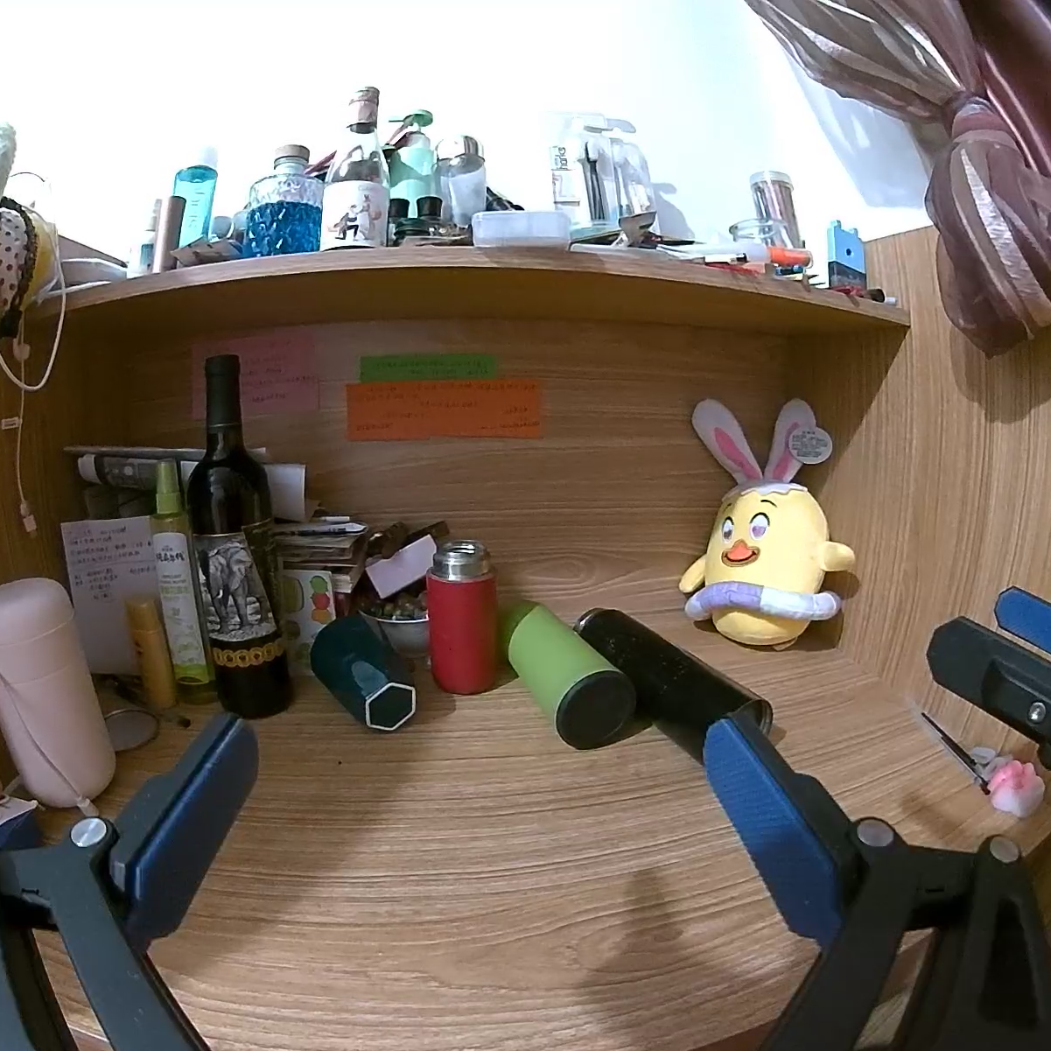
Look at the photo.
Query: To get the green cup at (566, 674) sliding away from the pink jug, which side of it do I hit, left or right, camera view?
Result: left
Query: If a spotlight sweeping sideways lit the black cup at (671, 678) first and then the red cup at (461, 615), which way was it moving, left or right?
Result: left
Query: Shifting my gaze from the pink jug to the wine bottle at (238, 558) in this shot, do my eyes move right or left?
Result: right
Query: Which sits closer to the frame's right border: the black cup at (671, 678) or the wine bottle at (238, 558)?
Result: the black cup
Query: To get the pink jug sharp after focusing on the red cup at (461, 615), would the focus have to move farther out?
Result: no
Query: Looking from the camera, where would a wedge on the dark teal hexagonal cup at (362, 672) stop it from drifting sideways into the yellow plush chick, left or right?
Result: right
